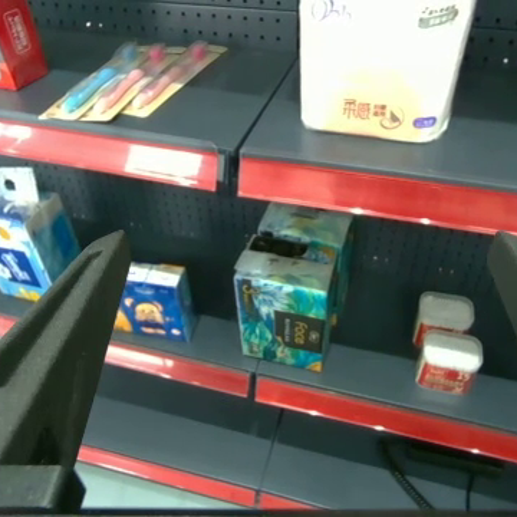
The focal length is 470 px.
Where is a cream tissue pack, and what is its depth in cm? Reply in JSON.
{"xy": [381, 48], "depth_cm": 44.1}
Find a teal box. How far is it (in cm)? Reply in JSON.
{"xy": [20, 231], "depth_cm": 71.1}
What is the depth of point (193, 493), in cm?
101.7
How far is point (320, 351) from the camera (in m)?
0.707
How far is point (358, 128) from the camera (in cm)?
49.7
